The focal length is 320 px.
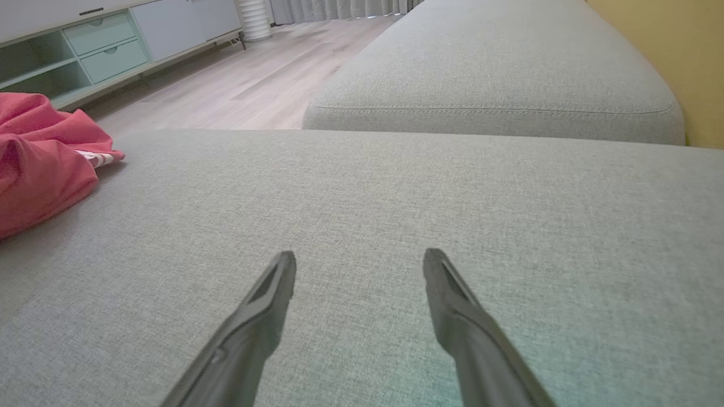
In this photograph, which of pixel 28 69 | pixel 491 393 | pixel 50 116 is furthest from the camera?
pixel 28 69

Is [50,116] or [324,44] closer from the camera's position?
[50,116]

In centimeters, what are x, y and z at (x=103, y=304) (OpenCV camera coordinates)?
(-15.3, 5.9, 17.5)

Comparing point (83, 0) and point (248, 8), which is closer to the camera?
point (83, 0)

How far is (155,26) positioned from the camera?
6.838ft

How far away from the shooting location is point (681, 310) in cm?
12.7

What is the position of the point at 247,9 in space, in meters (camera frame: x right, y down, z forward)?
(-1.034, -1.735, 2.956)

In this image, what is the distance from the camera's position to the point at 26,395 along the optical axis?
137 mm

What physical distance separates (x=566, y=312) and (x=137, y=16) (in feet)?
8.68

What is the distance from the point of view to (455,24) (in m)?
0.72

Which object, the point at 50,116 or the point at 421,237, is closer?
the point at 421,237

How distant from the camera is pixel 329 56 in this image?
2262mm

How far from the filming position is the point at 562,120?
0.41 metres

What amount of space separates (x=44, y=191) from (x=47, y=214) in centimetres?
2.7

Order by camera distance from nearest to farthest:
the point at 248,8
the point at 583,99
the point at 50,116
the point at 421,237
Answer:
the point at 421,237 < the point at 50,116 < the point at 583,99 < the point at 248,8

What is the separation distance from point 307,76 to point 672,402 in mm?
2055

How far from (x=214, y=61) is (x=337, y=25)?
1280 millimetres

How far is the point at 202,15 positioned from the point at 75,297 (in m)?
2.86

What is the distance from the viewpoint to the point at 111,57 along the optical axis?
1.86 meters

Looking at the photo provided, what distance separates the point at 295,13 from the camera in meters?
3.68

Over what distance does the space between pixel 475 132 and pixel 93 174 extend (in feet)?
1.46

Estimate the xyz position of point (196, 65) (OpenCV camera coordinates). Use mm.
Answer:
(-1340, -1118, 2624)

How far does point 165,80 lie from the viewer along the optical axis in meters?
2.40
